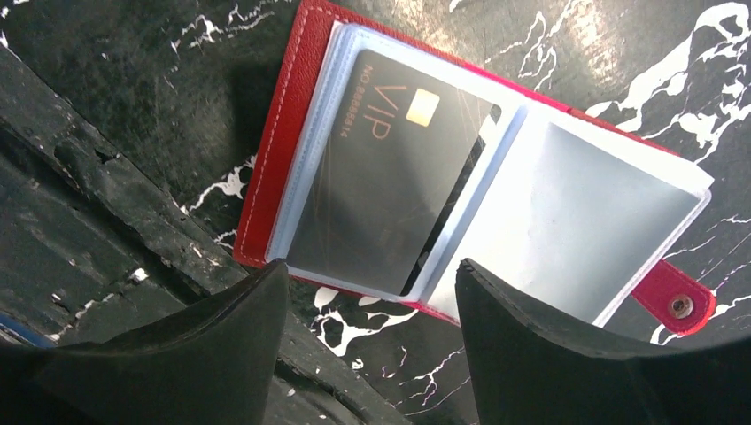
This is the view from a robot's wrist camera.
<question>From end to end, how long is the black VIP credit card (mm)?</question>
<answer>84</answer>
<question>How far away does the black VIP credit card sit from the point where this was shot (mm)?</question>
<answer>136</answer>
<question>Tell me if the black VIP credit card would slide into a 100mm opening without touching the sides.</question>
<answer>yes</answer>
